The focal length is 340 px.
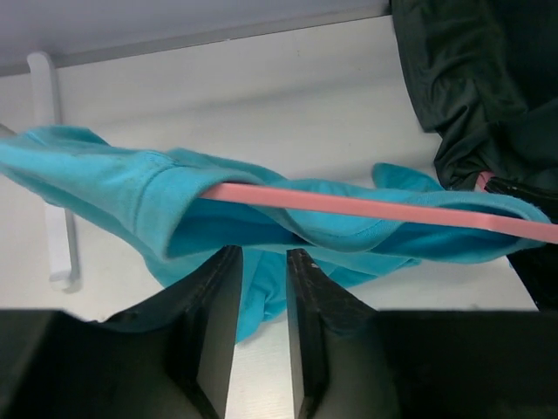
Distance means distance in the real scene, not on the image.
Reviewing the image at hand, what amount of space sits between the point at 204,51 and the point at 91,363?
60.5 cm

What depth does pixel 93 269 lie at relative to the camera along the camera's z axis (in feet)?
1.607

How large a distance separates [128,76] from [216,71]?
0.145 meters

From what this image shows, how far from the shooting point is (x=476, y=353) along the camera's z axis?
0.103 ft

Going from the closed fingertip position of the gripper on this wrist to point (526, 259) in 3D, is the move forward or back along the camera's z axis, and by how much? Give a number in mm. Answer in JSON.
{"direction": "forward", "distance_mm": 20}

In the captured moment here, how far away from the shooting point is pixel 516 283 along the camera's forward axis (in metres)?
0.473

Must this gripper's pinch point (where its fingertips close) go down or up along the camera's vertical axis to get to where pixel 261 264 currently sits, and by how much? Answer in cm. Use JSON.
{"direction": "down", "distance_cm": 4.7}

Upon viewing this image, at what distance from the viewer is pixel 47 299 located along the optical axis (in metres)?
0.481

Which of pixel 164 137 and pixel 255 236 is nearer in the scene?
pixel 255 236

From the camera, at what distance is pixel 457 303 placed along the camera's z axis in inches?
18.47

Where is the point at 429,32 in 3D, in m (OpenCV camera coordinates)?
(0.247, -0.292, 0.541)

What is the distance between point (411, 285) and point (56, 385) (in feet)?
1.636

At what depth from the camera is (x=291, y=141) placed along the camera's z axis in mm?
524

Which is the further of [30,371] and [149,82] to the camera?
[149,82]

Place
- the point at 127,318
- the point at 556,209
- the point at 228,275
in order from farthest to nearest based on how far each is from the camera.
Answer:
the point at 556,209
the point at 228,275
the point at 127,318

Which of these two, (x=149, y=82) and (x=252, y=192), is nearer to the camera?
(x=252, y=192)

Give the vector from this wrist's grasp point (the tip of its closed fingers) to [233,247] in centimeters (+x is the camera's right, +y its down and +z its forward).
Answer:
(-1.1, -0.4, -1.3)

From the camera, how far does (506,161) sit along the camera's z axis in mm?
466

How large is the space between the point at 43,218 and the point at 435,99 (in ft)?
2.038

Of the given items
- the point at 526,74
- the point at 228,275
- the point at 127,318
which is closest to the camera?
the point at 127,318

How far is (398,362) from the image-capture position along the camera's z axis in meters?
0.031

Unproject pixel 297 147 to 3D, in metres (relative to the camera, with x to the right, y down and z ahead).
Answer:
(0.034, -0.103, 0.522)

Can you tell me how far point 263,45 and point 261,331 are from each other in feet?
1.471

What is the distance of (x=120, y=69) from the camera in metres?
0.557

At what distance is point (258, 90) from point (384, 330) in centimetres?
55.3

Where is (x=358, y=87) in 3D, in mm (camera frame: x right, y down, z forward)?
(133, -202, 541)

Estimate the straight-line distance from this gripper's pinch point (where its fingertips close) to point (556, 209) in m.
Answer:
0.140
